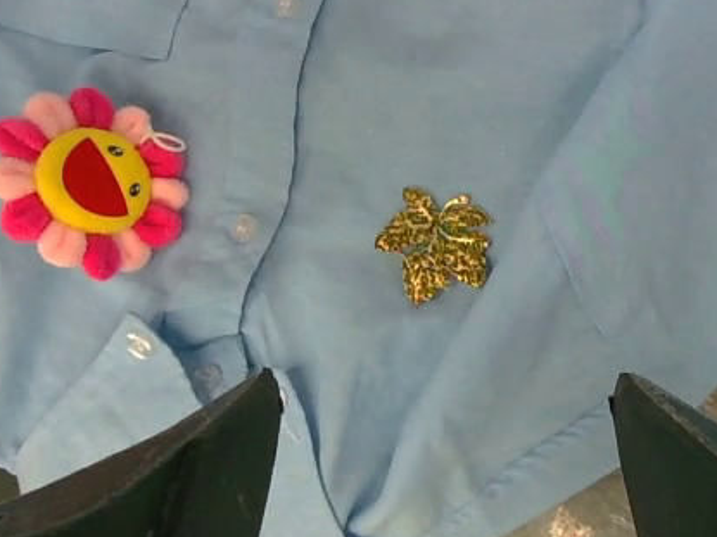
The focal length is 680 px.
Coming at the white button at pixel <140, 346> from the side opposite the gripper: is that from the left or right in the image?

Left.

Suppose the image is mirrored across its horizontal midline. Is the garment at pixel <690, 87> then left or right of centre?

Right.

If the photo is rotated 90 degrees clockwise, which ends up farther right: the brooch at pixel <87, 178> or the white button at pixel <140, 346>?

The brooch.

